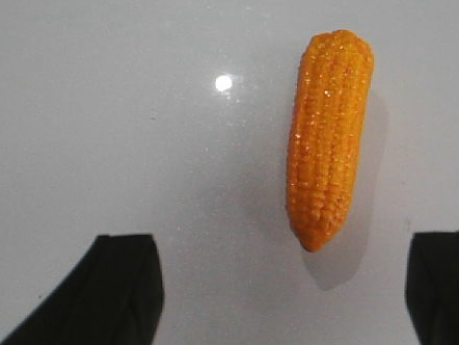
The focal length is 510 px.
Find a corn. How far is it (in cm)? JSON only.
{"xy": [329, 138], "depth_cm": 28.9}
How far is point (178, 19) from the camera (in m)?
0.386
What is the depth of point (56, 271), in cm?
31.4
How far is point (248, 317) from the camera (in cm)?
29.3
